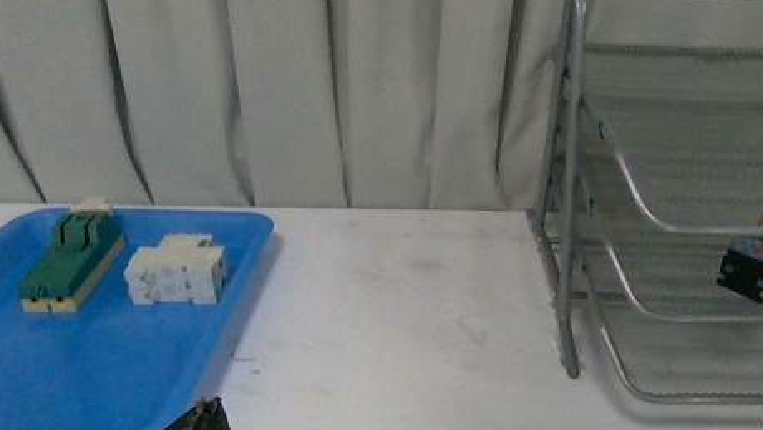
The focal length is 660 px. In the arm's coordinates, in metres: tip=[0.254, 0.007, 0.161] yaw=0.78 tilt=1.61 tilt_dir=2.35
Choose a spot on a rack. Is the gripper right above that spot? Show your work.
Rack: pixel (568, 176)
Where the gripper would land: below the image
Error right in the image ≈ 0.102 m
Error up in the image ≈ 0.405 m
Image right, in the arm's axes = (cos(yaw), sin(yaw)) = (cos(0.78), sin(0.78)) = (0.711, 0.703)
Image up, in the arm's axes = (-sin(yaw), cos(yaw)) = (-0.703, 0.711)
Move = error right × image right + error up × image up = 0.102 × (0.711, 0.703) + 0.405 × (-0.703, 0.711) = (-0.212, 0.360) m
Target = tip + move = (0.254, 0.007) + (-0.212, 0.360) = (0.042, 0.367) m
Length of the move = √((-0.212)² + 0.360²) = 0.418 m
Lined up (within 0.02 m)? 0.418 ≥ 0.02, so no
